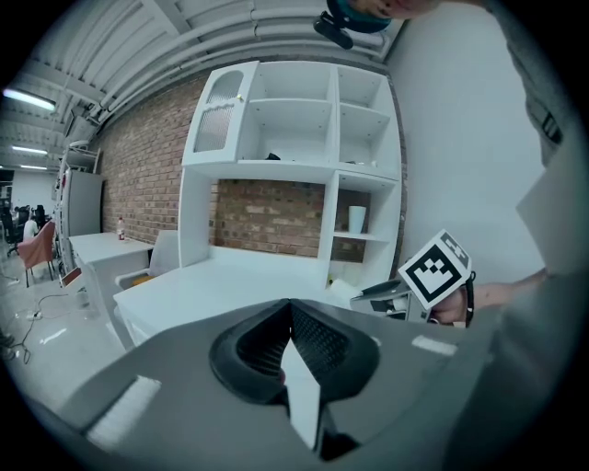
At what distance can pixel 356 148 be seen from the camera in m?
0.70

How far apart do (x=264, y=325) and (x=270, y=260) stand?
0.73 meters

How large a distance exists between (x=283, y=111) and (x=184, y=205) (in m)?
0.68

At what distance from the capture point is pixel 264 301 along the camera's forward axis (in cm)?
45.9

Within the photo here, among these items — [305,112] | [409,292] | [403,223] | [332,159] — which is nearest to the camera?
[409,292]

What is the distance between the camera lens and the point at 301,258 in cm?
78.0

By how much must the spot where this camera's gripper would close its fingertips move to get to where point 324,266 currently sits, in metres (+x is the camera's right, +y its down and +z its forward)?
(0.131, 0.082, 0.446)

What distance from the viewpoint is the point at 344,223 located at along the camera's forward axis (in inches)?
32.15

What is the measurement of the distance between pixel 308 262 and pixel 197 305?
0.58m

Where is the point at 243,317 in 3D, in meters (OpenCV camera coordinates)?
(-0.028, 0.050, 0.072)

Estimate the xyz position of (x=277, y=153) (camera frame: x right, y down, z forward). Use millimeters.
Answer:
(-76, -468, 739)

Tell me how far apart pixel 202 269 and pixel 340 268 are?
75.0 centimetres

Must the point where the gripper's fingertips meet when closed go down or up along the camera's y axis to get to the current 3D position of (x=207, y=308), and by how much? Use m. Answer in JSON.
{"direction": "down", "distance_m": 0.183}

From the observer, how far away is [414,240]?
2.351 ft

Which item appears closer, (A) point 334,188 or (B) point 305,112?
(A) point 334,188

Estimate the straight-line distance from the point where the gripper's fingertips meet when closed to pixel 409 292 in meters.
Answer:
0.15

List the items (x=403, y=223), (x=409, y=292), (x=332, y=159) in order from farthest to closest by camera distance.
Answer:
(x=403, y=223) > (x=332, y=159) > (x=409, y=292)

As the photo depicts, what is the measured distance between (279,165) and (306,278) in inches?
21.52

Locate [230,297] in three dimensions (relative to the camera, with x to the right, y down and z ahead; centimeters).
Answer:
(-21.5, 23.1, 45.1)

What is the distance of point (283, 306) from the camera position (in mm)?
95

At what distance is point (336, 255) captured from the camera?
85.4 cm

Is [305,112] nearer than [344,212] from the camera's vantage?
Yes

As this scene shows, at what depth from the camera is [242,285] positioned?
0.55m

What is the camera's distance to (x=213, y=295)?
442 millimetres

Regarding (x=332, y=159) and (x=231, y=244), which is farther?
(x=231, y=244)

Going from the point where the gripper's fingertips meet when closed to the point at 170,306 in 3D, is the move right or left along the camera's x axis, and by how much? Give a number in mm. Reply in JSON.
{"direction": "left", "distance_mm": 382}

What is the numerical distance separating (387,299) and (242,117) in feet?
2.55
